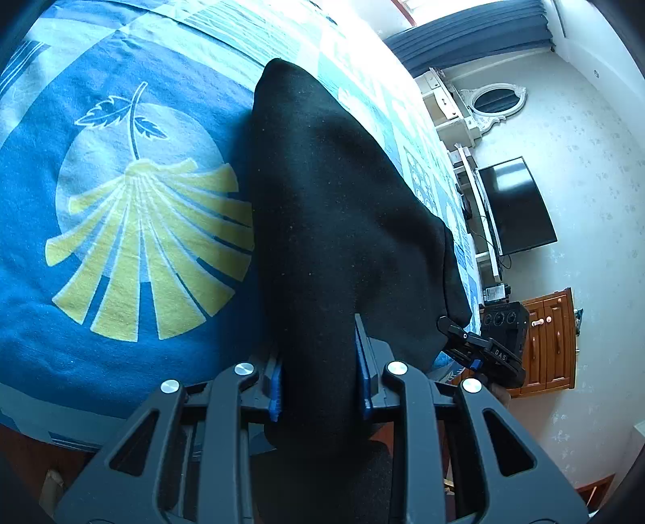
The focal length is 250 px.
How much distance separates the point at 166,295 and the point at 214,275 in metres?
0.029

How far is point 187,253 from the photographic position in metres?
0.110

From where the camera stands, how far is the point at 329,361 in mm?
86

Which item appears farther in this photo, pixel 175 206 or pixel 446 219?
pixel 446 219

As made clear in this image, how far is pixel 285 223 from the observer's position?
0.106 metres

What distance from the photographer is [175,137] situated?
0.113m

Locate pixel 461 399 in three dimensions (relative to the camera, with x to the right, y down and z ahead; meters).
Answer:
(0.044, 0.044, 0.060)

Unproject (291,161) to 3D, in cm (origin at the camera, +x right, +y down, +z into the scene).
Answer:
(-1.5, -4.8, 11.3)

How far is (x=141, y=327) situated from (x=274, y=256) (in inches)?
2.73

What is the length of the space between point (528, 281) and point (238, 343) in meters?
2.202

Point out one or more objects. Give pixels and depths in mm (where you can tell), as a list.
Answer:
- black fabric pants (334, 225)
- blue patterned bedsheet (120, 330): 77 mm
- blue bed (120, 282): 82 mm

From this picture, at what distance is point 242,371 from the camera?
0.249ft

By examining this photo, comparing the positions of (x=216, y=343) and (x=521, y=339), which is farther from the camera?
(x=521, y=339)

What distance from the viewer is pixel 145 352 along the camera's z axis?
3.29 inches

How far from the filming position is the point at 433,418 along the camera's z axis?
0.176 ft

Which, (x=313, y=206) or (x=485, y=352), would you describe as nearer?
(x=313, y=206)

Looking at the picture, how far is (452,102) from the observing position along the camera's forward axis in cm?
191.1

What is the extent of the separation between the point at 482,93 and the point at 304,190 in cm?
348.0
